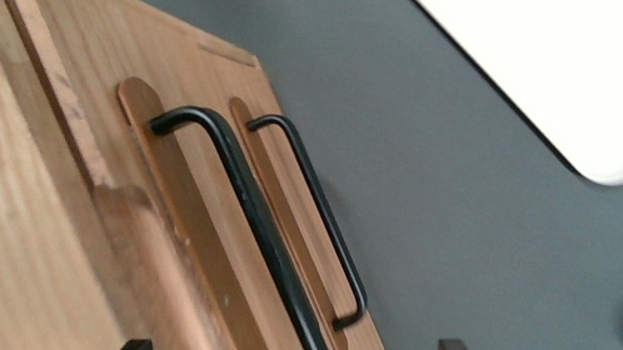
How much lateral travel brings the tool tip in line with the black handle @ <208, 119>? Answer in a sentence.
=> The horizontal offset in the image from the tool tip to the black handle @ <208, 119> is 0.036 m left.
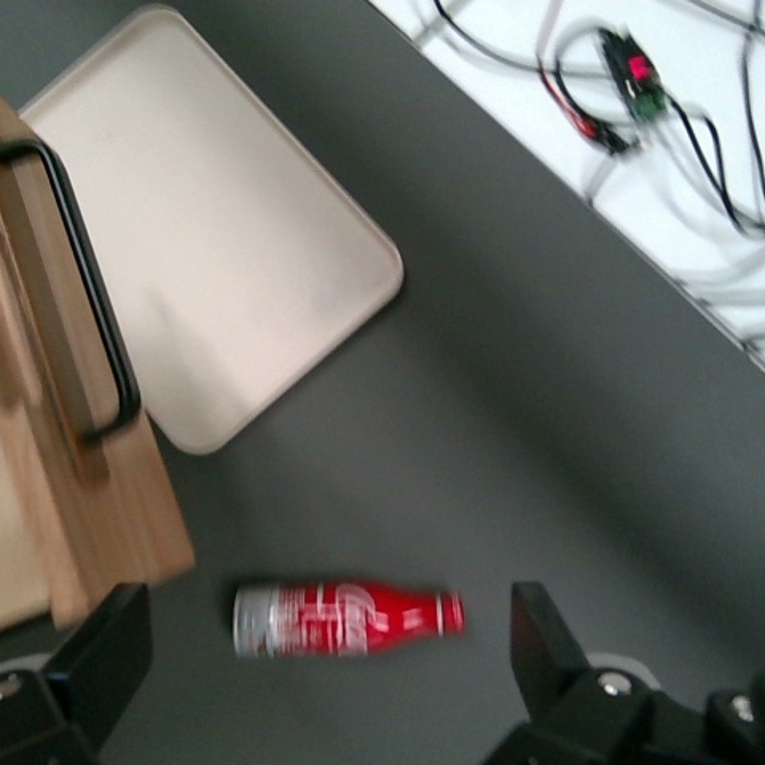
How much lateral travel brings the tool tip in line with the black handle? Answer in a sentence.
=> The horizontal offset in the image from the tool tip to the black handle is 0.170 m left.
